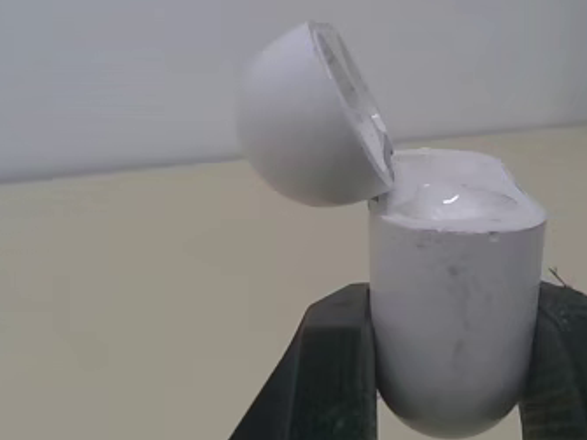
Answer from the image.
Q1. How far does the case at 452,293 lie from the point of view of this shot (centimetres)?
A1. 7.4 cm

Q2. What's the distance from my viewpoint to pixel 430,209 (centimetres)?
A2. 7.6 cm

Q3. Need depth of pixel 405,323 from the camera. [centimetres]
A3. 7.8 cm

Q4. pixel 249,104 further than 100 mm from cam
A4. no

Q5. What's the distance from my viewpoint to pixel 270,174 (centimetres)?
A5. 8.3 cm

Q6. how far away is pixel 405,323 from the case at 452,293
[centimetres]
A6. 0.7 cm

